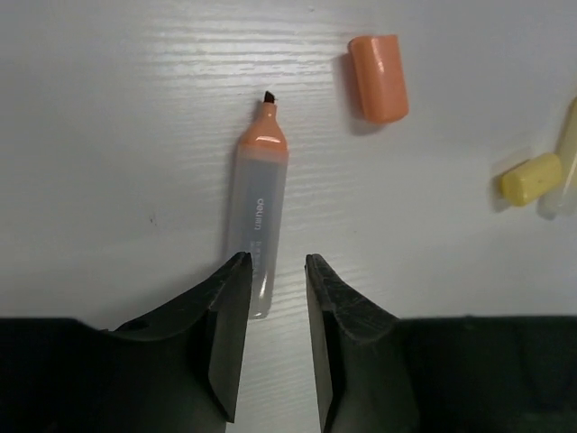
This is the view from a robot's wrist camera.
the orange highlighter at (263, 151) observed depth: 6.2in
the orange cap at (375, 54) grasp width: 0.9in
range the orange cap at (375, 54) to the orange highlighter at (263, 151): 2.7in
